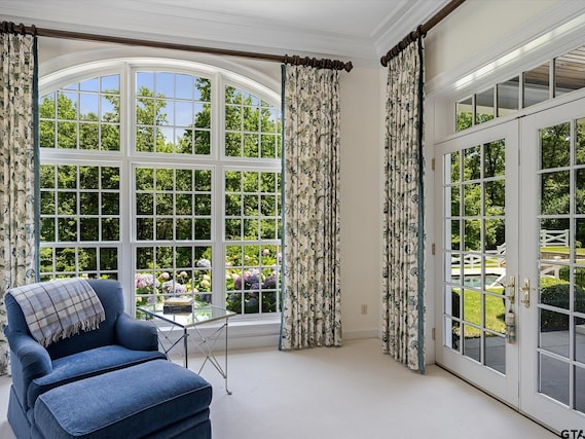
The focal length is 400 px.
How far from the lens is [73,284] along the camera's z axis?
2831mm

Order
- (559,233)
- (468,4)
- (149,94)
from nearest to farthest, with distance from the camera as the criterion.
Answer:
(559,233)
(468,4)
(149,94)

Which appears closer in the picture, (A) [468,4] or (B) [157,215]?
(A) [468,4]

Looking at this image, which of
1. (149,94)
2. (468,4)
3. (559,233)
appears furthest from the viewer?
(149,94)

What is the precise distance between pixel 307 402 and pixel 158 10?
139 inches

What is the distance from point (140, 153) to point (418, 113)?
2.62 meters

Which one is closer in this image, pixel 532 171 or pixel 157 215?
pixel 532 171

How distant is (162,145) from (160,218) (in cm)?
73

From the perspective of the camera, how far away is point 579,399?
242 centimetres

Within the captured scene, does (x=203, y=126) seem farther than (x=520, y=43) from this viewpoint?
Yes

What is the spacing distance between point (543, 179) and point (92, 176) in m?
3.72

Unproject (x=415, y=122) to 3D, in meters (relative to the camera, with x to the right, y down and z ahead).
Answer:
(1.07, -0.84, 3.49)

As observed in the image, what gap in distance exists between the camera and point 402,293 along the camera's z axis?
3690 millimetres

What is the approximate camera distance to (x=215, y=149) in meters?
4.08

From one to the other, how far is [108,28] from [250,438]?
11.7ft

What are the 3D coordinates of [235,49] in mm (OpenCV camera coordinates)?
(-567, -1696, 3965)

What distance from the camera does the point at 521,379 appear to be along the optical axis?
2771 mm

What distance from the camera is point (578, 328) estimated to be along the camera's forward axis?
7.92 feet

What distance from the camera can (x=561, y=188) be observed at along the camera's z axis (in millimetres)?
2518

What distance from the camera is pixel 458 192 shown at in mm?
3421

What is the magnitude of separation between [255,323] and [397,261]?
1.56 metres

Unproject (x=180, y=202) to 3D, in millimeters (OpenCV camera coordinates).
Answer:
(-1135, -177, 3995)

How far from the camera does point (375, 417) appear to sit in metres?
2.66
